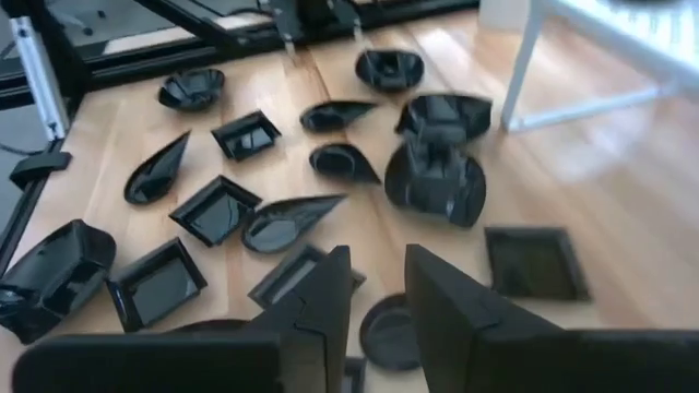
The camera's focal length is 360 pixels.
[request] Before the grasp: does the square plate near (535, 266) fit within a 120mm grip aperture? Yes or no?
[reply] yes
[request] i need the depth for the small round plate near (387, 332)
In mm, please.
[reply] approx. 236mm
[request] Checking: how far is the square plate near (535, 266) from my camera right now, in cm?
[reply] approx. 26.1cm
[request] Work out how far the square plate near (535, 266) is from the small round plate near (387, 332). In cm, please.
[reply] approx. 12.2cm
